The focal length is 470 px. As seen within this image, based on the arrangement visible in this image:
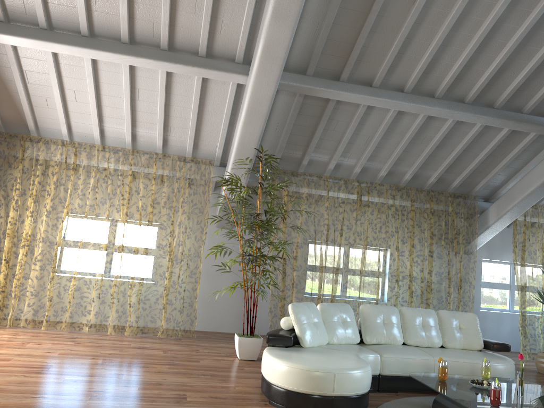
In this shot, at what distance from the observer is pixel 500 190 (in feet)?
25.6

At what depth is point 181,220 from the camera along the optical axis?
12570 millimetres

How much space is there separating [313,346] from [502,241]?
5.73 meters

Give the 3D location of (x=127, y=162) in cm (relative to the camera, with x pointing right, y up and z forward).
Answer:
(-428, 122, 1398)

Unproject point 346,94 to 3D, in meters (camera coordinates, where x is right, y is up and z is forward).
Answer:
(0.90, 1.32, 5.66)

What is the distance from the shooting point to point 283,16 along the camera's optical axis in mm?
4409

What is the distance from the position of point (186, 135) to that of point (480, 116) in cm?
392

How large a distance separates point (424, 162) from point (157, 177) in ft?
29.2

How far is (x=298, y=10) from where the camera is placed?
4.36 m

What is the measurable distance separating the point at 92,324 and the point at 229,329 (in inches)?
286

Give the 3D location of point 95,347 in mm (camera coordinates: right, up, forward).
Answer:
(-2042, -1655, 5446)

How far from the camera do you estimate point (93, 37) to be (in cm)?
528

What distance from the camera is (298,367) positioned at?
3710 mm

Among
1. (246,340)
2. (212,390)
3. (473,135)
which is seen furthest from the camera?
(473,135)

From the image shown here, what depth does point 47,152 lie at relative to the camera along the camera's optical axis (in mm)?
14403

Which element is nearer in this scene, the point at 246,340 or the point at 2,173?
the point at 246,340

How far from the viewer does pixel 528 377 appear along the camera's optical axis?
6.13m

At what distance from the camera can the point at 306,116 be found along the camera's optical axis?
6348 millimetres

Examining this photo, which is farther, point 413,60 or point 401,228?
point 401,228

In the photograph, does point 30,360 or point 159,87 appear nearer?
point 30,360

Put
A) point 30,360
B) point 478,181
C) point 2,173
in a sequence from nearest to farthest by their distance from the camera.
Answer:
1. point 30,360
2. point 478,181
3. point 2,173

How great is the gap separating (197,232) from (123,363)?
28.5 feet

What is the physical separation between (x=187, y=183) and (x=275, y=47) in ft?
29.4
